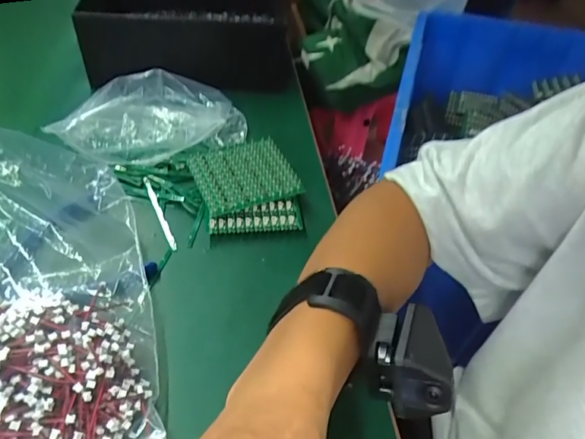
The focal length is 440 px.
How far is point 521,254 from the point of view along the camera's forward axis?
0.303 meters

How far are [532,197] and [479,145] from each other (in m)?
0.056

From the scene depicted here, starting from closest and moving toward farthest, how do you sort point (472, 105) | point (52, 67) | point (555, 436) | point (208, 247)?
point (555, 436), point (208, 247), point (52, 67), point (472, 105)

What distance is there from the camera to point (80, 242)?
33.8 centimetres

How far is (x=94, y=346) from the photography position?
0.879 feet

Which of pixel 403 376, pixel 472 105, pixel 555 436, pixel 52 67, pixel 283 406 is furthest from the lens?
pixel 472 105

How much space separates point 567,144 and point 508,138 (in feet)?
0.127

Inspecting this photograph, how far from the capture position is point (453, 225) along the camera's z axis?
30.8 cm

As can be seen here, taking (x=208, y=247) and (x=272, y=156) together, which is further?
(x=272, y=156)

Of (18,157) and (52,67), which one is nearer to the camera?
(18,157)

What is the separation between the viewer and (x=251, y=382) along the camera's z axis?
0.654ft

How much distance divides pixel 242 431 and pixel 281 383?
28mm

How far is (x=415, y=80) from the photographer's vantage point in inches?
30.69

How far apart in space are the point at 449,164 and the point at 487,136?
31 mm

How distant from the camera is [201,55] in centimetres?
77.4

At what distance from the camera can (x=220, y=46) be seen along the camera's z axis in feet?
2.321

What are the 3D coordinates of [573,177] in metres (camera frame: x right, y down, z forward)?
(0.161, -0.024, 0.253)

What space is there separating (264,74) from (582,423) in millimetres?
611

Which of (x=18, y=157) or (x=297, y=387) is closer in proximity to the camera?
(x=297, y=387)

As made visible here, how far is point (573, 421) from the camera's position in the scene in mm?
260

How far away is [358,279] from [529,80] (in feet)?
3.617

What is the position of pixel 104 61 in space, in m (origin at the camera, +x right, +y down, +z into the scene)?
(-0.230, -0.193, 0.539)

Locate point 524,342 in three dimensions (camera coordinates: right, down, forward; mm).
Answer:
(170, 90, 323)
